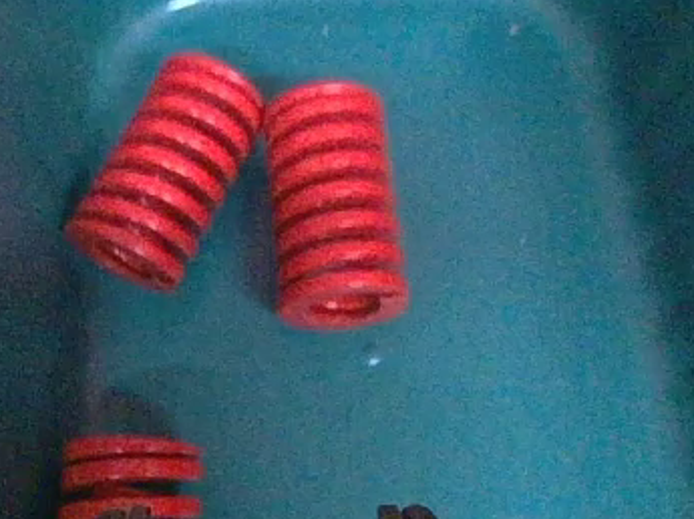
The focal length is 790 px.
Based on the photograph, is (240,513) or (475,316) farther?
(475,316)

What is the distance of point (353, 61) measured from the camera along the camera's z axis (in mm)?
220

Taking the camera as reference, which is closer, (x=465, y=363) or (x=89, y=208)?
(x=89, y=208)

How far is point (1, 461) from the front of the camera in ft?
0.45

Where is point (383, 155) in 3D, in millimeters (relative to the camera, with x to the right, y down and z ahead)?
(8, -24, 186)

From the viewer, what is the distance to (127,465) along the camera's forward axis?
0.488ft

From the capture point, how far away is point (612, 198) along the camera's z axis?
20.8cm

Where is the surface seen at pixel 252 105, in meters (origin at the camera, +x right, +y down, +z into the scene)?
(-0.023, -0.037, 0.189)

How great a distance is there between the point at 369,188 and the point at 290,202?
18 millimetres

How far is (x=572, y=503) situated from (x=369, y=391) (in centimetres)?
5.1

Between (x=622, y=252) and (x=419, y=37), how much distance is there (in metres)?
0.08

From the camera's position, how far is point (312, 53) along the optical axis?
22.0 centimetres

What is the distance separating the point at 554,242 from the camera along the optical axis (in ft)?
0.67

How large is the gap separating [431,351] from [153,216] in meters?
0.07

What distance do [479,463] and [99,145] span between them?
0.404 ft

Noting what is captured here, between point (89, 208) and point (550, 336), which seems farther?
point (550, 336)

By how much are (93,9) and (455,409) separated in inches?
5.33

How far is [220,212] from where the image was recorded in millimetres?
200

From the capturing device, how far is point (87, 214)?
17.2 centimetres

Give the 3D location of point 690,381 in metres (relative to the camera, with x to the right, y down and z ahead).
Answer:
(0.077, 0.027, 0.186)

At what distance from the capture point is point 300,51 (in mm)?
220
